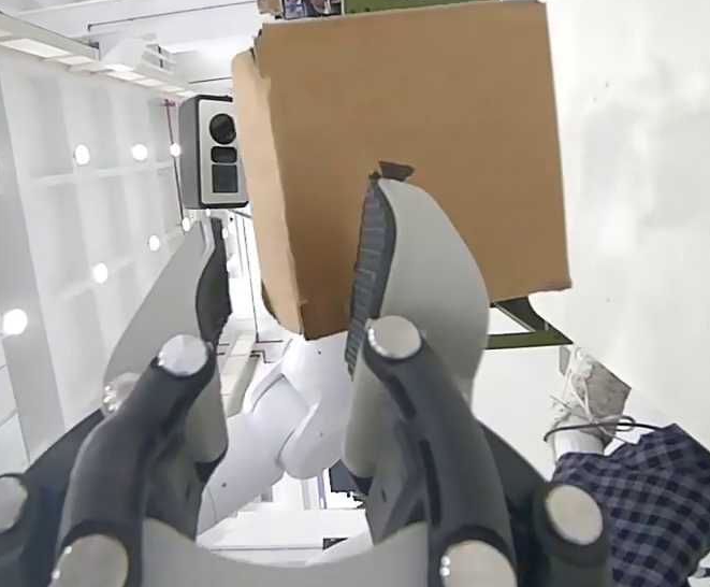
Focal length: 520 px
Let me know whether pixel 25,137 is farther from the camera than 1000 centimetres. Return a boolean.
false
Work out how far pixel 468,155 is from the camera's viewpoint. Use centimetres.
The depth of pixel 468,155 is 15.1 centimetres.
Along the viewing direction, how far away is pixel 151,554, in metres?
In this image, the depth of pixel 151,554 is roughly 0.063 metres.
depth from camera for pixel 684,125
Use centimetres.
From where the picture was taken, pixel 684,125 is about 32.2 centimetres away.
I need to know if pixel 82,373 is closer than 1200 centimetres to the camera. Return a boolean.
true
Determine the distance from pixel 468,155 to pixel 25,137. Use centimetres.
Taking depth into account, pixel 468,155 and pixel 25,137 are 542.9 centimetres apart.
